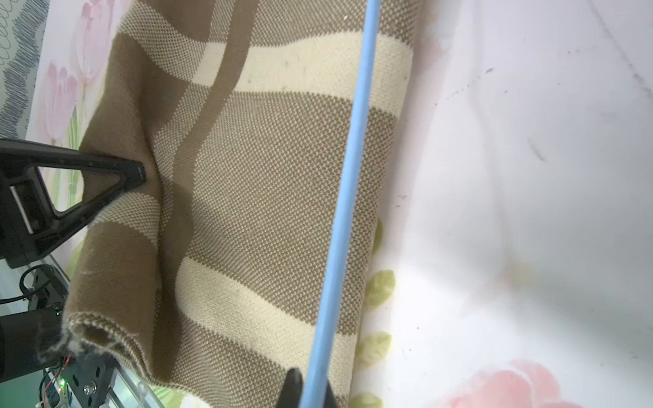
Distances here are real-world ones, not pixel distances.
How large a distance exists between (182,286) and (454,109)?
0.649ft

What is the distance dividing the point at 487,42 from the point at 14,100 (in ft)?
2.149

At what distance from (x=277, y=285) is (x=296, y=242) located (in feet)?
0.086

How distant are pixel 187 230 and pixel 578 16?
0.783 ft

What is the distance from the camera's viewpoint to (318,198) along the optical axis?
0.166 m

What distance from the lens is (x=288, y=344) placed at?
0.547 feet

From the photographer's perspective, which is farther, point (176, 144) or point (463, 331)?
point (176, 144)

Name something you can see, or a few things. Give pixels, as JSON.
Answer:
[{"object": "blue wire hanger", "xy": [347, 179]}]

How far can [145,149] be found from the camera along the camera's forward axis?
22.4 cm

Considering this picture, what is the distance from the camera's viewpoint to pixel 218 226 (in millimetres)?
195

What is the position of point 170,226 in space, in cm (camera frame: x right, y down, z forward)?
(-11.6, 1.6, 21.8)

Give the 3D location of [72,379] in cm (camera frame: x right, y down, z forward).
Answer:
(-28.6, 18.4, 32.0)

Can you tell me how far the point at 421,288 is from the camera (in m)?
0.171

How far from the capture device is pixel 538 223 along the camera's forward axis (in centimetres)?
15.1

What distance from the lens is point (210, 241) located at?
0.198 meters

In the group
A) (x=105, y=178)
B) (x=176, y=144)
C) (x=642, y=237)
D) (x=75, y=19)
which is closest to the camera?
(x=642, y=237)

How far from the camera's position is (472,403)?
0.518 ft

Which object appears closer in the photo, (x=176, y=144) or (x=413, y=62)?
(x=413, y=62)
